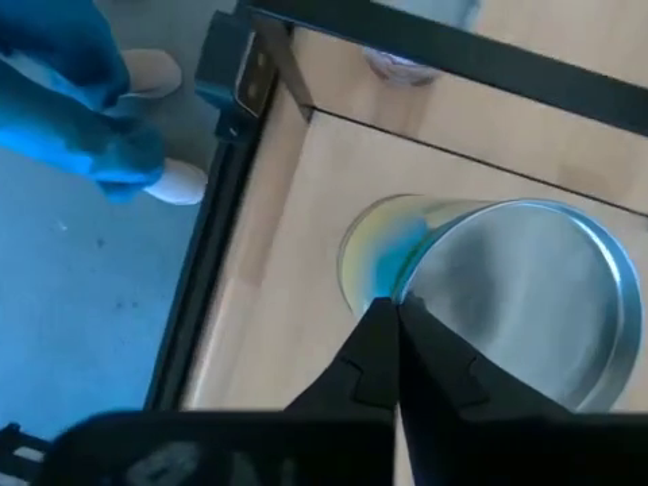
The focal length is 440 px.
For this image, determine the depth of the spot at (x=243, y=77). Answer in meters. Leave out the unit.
0.238
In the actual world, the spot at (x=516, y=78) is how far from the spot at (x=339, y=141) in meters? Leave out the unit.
0.144
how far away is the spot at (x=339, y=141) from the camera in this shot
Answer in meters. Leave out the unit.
0.243
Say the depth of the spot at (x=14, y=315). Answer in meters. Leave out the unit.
1.160
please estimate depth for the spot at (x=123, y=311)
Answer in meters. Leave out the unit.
1.130
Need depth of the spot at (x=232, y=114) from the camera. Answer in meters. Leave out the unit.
0.261
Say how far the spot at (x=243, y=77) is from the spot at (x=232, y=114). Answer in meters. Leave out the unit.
0.029
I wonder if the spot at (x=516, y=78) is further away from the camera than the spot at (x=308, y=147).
Nope
